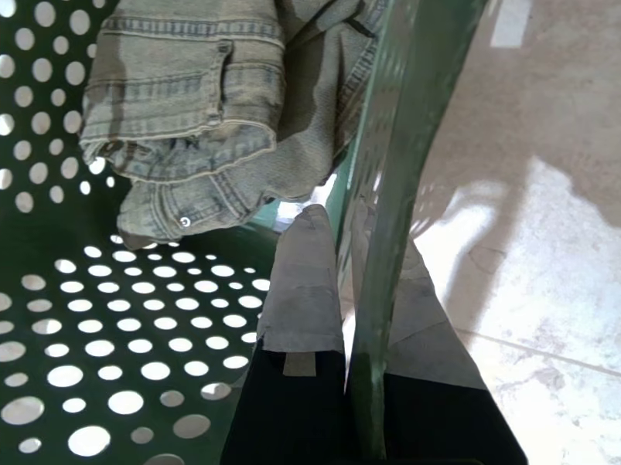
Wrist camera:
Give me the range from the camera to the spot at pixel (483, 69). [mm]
~371 millimetres.
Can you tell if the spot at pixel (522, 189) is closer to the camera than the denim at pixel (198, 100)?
Nope.
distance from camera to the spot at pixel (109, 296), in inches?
~12.6 inches.
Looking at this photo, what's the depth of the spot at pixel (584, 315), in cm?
~39.2 centimetres.
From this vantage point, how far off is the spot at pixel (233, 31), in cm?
~30.3 centimetres.
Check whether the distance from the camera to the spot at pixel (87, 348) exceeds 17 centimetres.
Yep.
